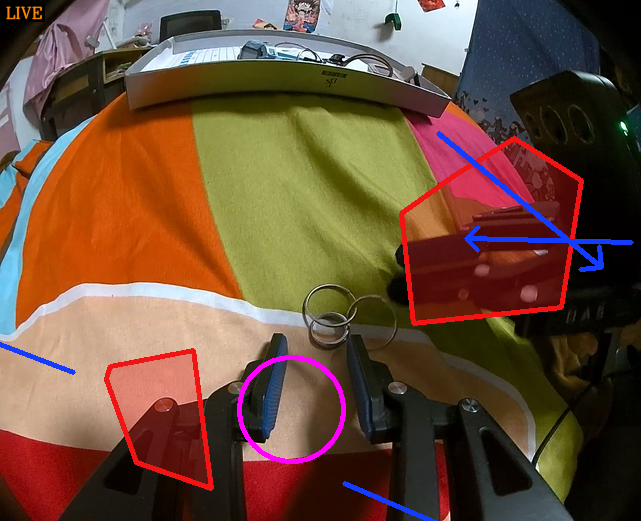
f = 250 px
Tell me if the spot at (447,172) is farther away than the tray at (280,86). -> yes
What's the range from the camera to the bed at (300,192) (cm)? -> 15.5
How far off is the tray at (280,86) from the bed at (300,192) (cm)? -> 11.3
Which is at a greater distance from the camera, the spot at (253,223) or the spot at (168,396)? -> spot at (253,223)
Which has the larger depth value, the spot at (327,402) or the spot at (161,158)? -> spot at (161,158)
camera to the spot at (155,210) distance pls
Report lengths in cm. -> 12.2
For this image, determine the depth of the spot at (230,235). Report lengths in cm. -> 13.1
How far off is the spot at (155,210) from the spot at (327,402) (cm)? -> 14.4
